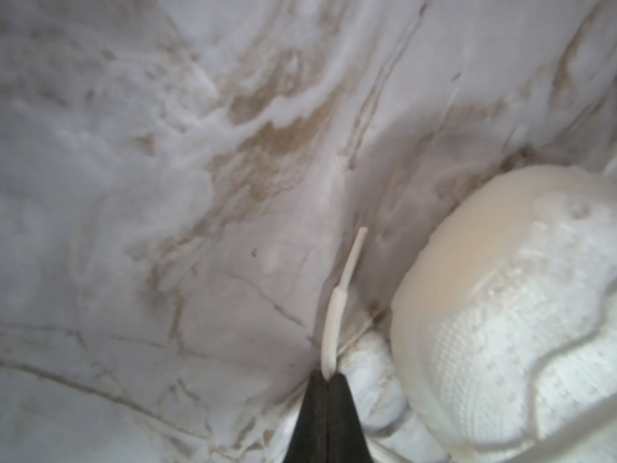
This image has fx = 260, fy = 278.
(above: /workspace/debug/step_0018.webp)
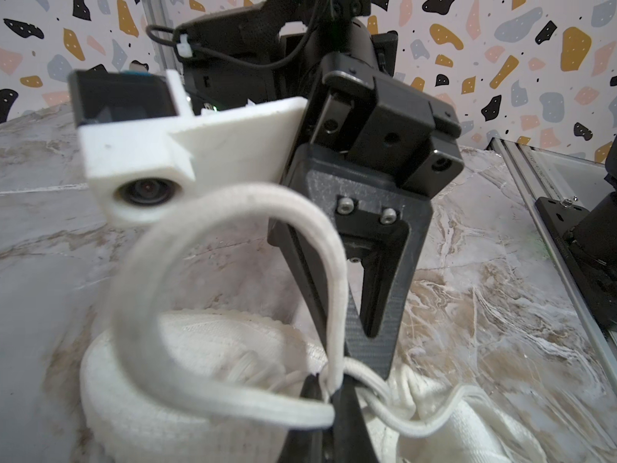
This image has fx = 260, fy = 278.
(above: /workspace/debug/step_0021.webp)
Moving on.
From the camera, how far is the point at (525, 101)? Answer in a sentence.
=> Measured from the camera, the point at (525, 101) is 474mm away.
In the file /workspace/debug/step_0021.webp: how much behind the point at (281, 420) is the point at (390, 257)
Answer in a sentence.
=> The point at (390, 257) is farther from the camera than the point at (281, 420) by 43mm.
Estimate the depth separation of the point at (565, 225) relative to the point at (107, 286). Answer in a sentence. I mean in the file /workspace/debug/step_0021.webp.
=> The front-to-back separation from the point at (107, 286) back to the point at (565, 225) is 100mm.
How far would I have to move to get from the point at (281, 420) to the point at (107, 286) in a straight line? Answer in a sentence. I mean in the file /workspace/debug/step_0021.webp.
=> The segment joining the point at (281, 420) and the point at (107, 286) has a length of 207mm.
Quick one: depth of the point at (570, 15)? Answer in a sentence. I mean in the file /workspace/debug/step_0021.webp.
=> The distance between the lens and the point at (570, 15) is 391mm.
